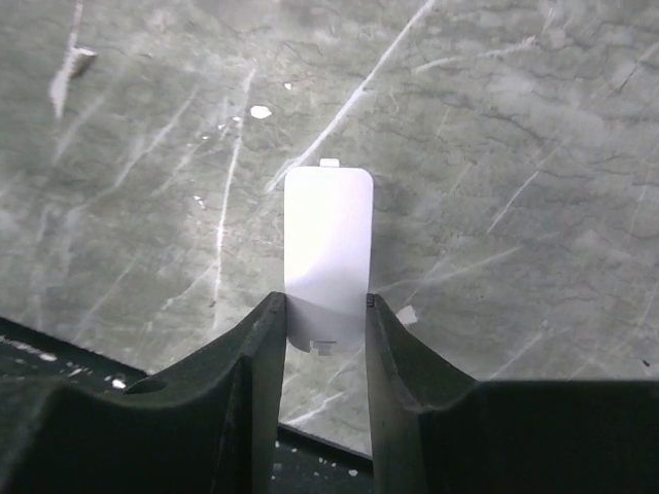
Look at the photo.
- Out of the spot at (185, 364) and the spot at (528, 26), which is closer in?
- the spot at (185, 364)
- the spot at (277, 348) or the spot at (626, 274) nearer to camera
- the spot at (277, 348)
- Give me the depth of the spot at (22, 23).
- 18.8 cm
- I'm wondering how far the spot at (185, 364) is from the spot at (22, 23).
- 18.5 cm
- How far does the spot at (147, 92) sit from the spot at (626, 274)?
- 21.3 cm
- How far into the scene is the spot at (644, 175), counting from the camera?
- 17.1 cm
